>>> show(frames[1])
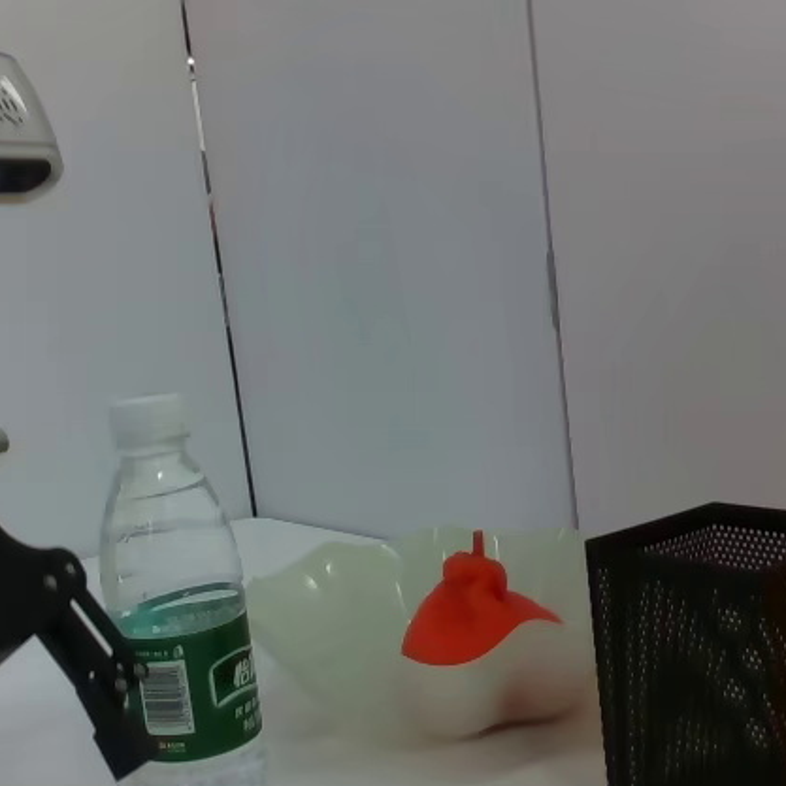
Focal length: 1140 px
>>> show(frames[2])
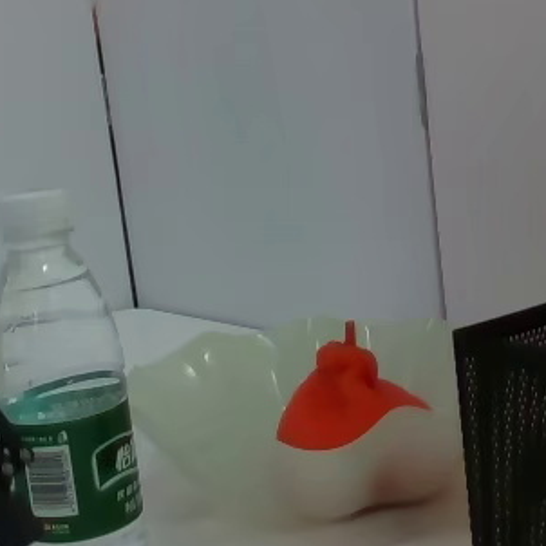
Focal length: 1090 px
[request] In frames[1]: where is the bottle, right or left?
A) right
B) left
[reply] B
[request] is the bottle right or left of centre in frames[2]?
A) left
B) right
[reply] A
